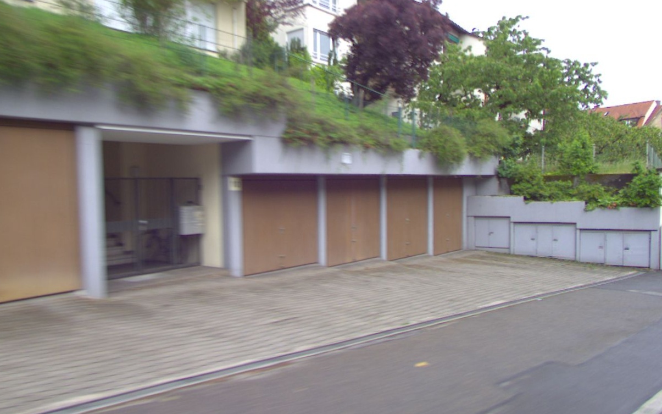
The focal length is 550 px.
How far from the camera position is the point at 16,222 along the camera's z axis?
22.9 feet

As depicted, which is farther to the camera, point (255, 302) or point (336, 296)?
point (336, 296)

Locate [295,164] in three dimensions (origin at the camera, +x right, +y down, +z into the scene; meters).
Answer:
(-0.76, -0.86, 11.55)

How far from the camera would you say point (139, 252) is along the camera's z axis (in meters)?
12.4

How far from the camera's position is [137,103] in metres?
8.25

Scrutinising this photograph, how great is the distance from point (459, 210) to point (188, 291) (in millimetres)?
13342

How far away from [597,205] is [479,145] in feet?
13.7

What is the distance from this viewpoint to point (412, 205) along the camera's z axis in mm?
17418

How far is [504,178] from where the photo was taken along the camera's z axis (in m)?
20.9

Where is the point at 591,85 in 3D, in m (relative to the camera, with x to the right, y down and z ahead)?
(10.80, -4.87, 24.46)

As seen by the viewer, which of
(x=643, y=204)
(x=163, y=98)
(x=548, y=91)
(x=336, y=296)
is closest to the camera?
(x=163, y=98)

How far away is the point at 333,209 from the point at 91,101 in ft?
24.3

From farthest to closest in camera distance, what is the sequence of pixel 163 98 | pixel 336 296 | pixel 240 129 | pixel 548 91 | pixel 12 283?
1. pixel 548 91
2. pixel 240 129
3. pixel 336 296
4. pixel 163 98
5. pixel 12 283

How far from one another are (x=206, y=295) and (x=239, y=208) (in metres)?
2.93

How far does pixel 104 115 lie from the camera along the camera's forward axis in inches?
309

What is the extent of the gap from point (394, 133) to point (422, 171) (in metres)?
1.91

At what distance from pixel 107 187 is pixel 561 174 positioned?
50.2ft

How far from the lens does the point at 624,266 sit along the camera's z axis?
18096 mm

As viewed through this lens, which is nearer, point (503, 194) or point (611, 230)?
point (611, 230)

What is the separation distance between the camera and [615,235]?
18.9 m

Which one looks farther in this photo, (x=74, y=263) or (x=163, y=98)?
(x=163, y=98)

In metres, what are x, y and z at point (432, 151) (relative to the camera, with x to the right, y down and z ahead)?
(2.94, -1.57, 16.66)

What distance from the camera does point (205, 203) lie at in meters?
11.4
